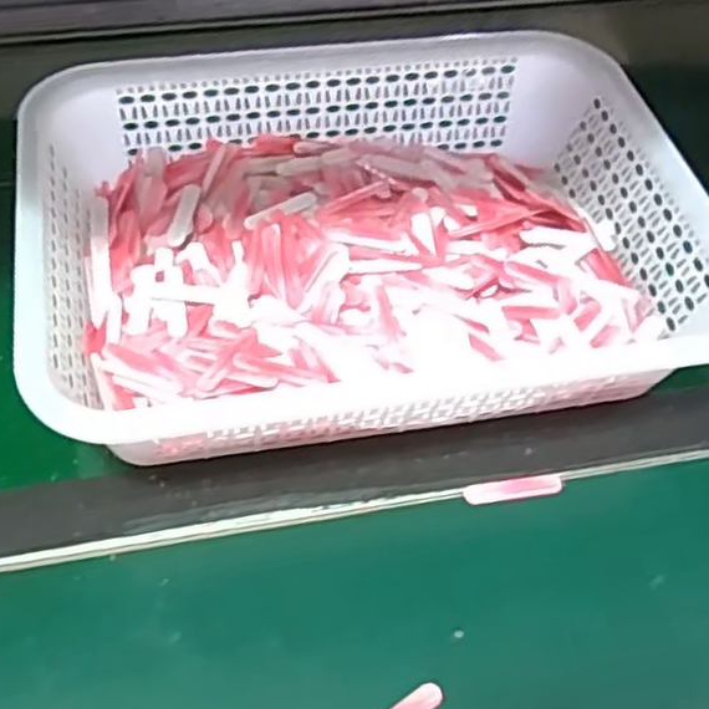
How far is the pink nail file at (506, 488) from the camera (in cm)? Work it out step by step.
Endpoints: (462, 497), (563, 483)
Real span ≈ 5.2 cm
Apparent span = √((563 − 462)² + (497 − 483)²) = 102 px
Focal length ≈ 830 px
Depth = focal length × real span / apparent span = 830 × 5.2 / 102 = 42.3 cm
